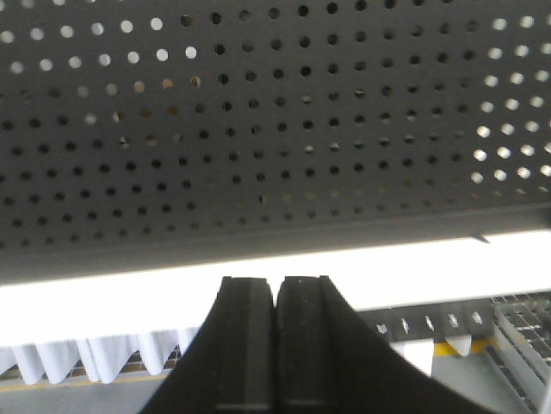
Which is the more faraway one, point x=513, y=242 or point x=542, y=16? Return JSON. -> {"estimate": "point x=513, y=242"}
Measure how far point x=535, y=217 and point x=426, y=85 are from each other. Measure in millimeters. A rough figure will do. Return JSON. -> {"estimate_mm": 131}
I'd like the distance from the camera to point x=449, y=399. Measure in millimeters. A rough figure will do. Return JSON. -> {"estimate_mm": 66}
